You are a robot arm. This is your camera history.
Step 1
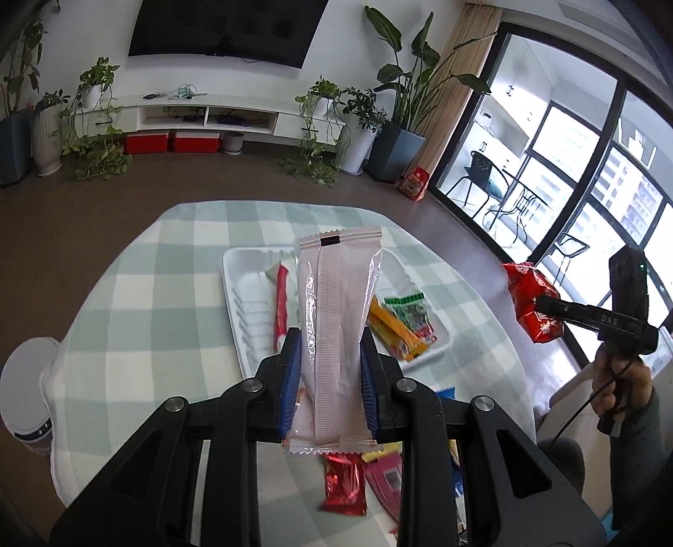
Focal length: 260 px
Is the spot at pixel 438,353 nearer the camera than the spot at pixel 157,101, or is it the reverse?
the spot at pixel 438,353
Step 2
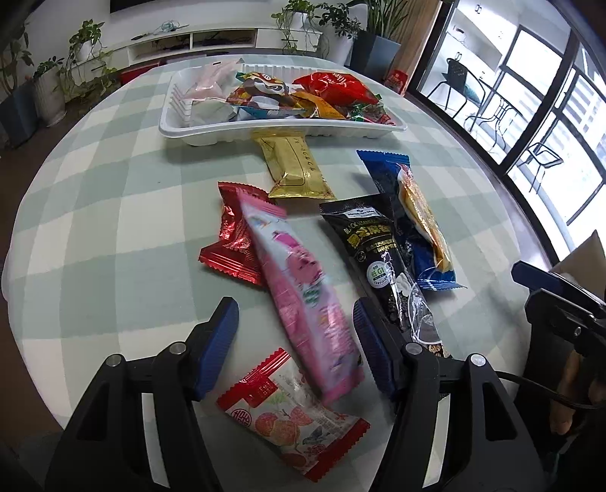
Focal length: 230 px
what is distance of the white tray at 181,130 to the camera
15.9cm
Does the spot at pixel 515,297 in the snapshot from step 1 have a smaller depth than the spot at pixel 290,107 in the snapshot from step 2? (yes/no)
no
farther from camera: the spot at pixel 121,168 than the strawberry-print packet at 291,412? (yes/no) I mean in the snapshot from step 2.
yes
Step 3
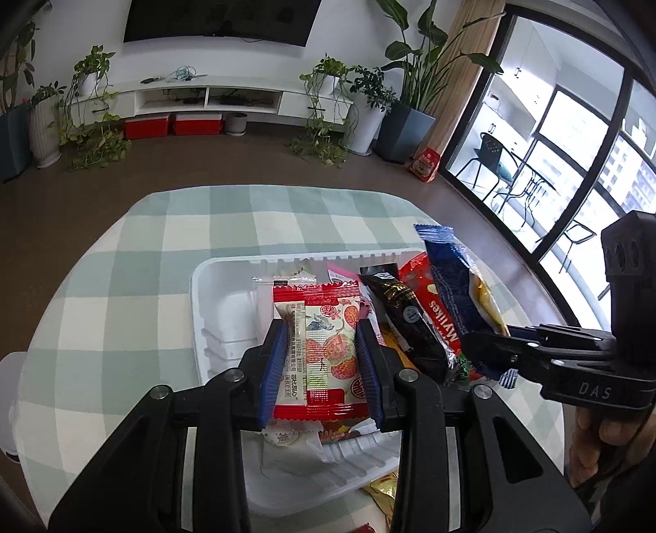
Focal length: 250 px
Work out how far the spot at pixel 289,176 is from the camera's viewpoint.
141.4cm
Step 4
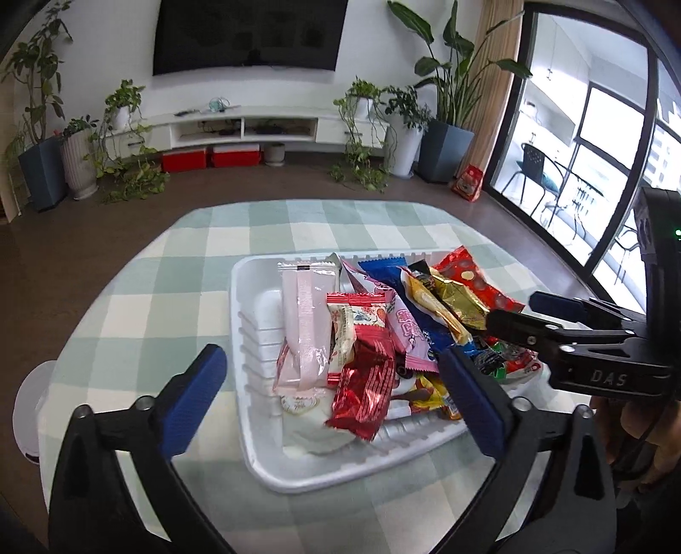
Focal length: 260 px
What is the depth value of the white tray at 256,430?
13.5cm
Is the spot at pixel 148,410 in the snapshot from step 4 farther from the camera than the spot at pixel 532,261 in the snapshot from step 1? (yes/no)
no
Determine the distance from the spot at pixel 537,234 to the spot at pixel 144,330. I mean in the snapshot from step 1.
380.4cm
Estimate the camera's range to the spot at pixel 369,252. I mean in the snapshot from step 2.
13.4cm
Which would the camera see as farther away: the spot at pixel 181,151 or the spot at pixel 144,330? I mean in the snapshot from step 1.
the spot at pixel 181,151
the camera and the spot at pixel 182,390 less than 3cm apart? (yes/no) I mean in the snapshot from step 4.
no
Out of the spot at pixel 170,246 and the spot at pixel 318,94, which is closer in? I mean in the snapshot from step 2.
the spot at pixel 170,246
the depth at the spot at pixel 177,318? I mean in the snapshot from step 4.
21.6cm
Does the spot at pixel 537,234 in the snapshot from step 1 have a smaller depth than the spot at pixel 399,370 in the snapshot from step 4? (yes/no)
no
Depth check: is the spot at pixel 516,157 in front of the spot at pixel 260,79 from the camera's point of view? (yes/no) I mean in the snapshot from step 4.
no
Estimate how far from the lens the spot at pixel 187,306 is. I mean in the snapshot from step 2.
12.3cm
